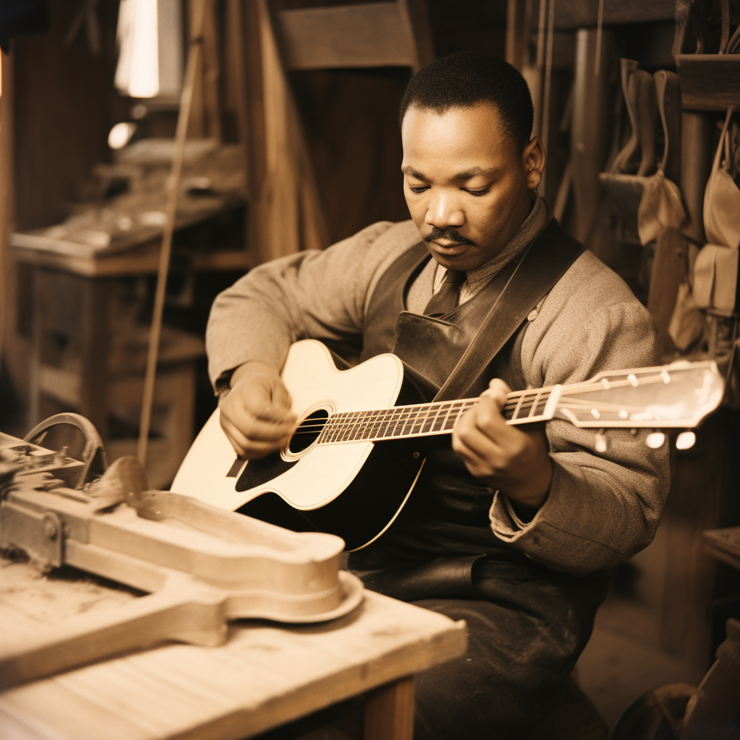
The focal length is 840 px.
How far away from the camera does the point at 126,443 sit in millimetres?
3447

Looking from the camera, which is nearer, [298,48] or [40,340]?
[298,48]

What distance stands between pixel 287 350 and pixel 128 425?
87.9 inches

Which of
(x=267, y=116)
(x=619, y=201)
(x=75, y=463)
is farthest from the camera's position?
(x=267, y=116)

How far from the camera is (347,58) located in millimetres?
2199

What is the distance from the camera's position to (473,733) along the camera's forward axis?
4.13 feet

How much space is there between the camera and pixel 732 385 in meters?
1.67

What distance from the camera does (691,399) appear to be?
96cm

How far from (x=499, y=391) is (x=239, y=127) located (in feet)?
10.6

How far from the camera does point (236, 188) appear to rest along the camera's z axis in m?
3.48

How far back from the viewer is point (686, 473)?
2066 mm

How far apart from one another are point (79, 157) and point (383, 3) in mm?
2662

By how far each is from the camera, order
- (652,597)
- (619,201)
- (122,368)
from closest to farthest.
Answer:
1. (619,201)
2. (652,597)
3. (122,368)

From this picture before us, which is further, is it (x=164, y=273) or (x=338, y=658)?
(x=164, y=273)

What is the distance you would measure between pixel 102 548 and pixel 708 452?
4.94 ft

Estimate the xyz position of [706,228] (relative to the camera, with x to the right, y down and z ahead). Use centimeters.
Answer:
(65, -27, 163)

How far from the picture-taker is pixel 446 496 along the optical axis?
4.71ft

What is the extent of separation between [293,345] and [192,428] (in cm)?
184

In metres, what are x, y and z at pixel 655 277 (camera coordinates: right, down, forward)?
(0.60, -0.19, 1.78)

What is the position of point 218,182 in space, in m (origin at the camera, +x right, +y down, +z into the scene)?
(-0.64, -0.79, 3.56)

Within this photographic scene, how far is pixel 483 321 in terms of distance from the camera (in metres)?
1.37

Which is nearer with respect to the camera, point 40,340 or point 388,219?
point 388,219

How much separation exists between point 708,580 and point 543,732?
0.71 metres
